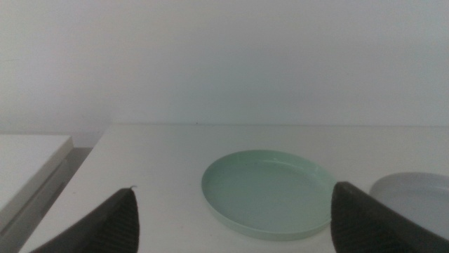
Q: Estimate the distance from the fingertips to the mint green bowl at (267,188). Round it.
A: Around 34 cm.
